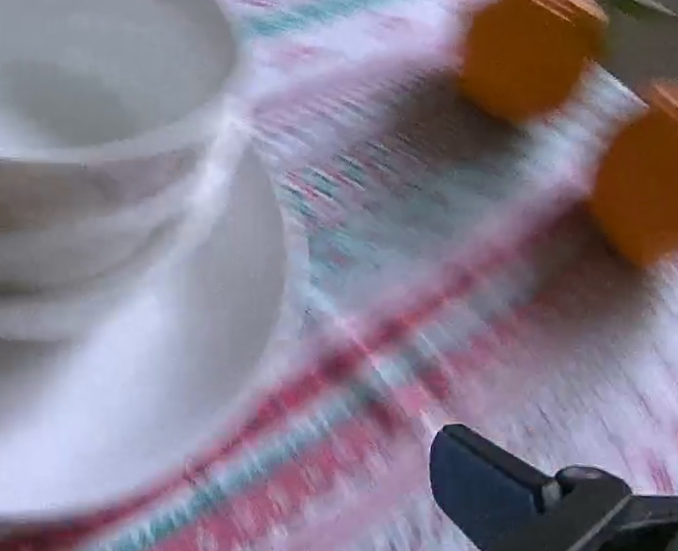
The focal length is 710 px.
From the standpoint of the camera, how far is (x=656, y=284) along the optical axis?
34.1cm

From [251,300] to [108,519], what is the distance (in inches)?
3.18

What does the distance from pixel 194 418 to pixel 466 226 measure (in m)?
0.17

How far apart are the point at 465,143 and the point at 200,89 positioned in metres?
0.20

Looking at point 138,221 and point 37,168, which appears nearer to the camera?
point 37,168

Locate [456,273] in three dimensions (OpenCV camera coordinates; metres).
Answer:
(0.050, -0.001, 0.299)

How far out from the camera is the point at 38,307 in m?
0.16

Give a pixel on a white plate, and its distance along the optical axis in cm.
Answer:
(73, 399), 20.9 cm

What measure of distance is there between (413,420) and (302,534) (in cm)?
6.0

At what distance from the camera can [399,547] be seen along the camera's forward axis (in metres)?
0.23

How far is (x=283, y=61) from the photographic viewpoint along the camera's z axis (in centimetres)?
33.4

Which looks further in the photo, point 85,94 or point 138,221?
point 85,94

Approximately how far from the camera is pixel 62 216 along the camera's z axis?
13.3cm

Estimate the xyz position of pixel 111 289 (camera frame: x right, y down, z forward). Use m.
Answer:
(-0.055, 0.003, 0.167)

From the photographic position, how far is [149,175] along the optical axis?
0.14 m

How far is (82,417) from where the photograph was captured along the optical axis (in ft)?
0.68

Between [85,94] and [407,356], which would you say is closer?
[85,94]

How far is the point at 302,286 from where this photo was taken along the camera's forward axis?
27.0 cm
